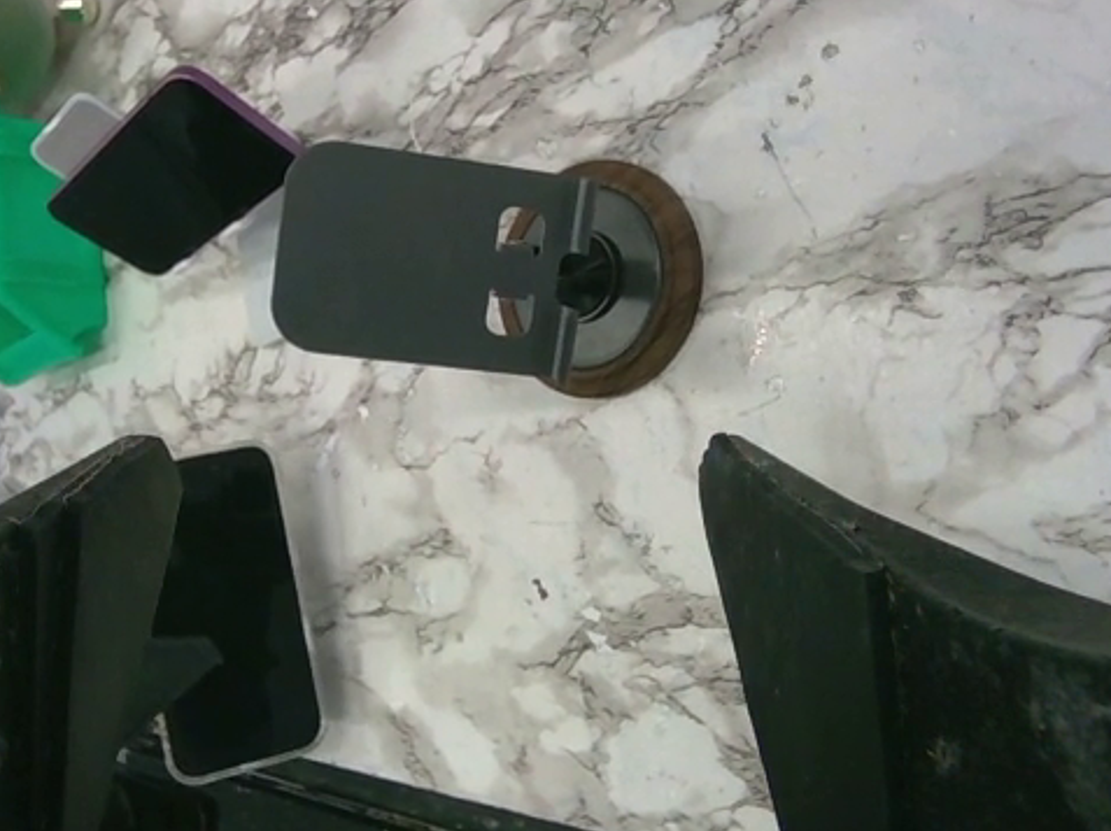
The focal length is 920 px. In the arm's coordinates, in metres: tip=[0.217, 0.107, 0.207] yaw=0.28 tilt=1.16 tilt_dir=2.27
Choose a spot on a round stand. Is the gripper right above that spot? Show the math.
Round stand: at (639, 280)
Spot straight below the gripper: (874, 446)
Gap right in the image ≈ -0.076 m
Gap up in the image ≈ 0.062 m
Image right, in the arm's axes = (cos(yaw), sin(yaw)) = (cos(0.28), sin(0.28)) = (0.961, 0.276)
Image up, in the arm's axes = (-sin(yaw), cos(yaw)) = (-0.276, 0.961)
Move = gap right * image right + gap up * image up = -0.076 * (0.961, 0.276) + 0.062 * (-0.276, 0.961) = (-0.090, 0.039) m
Target = tip + move = (0.217, 0.107) + (-0.090, 0.039) = (0.127, 0.146) m
Distance to move = sqrt((-0.090)^2 + 0.039^2) = 0.098 m
Lined up (within 0.02 m)? 0.098 >= 0.02, so no
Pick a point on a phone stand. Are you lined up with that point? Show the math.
Phone stand: at (562, 280)
Spot straight below the gripper: (874, 446)
Gap right in the image ≈ -0.079 m
Gap up in the image ≈ 0.058 m
Image right, in the arm's axes = (cos(yaw), sin(yaw)) = (cos(0.28), sin(0.28)) = (0.961, 0.276)
Image up, in the arm's axes = (-sin(yaw), cos(yaw)) = (-0.276, 0.961)
Move = gap right * image right + gap up * image up = -0.079 * (0.961, 0.276) + 0.058 * (-0.276, 0.961) = (-0.092, 0.034) m
Target = tip + move = (0.217, 0.107) + (-0.092, 0.034) = (0.125, 0.141) m
Distance to move = sqrt((-0.092)^2 + 0.034^2) = 0.098 m
Lined up (within 0.02 m)? 0.098 >= 0.02, so no
